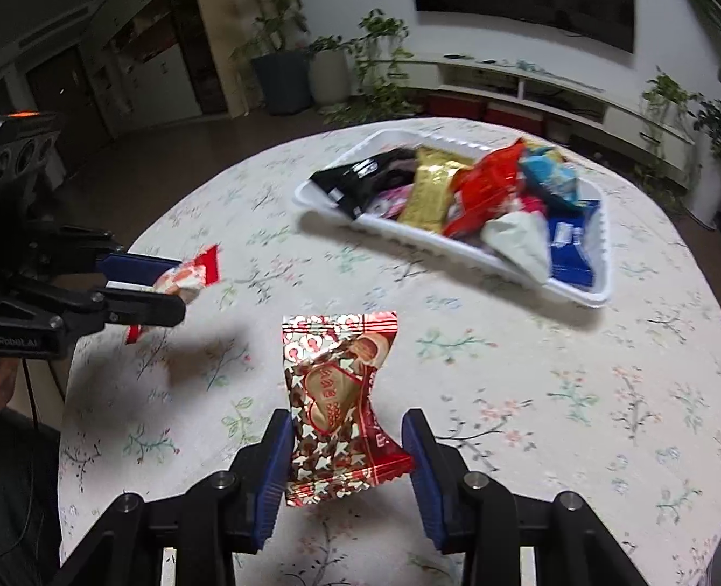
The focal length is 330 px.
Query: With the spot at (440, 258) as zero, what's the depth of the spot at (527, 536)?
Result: Close to -19.2 cm.
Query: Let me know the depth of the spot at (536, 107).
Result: Roughly 140.8 cm from the viewpoint.
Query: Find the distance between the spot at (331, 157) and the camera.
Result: Close to 41.2 cm.
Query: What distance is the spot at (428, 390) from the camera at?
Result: 17.8 cm or so.
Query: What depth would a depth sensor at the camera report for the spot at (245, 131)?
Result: The spot at (245, 131) sits about 209.9 cm away.
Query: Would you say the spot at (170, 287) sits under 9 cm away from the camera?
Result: no
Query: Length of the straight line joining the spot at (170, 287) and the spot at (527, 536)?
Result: It comes to 17.6 cm.
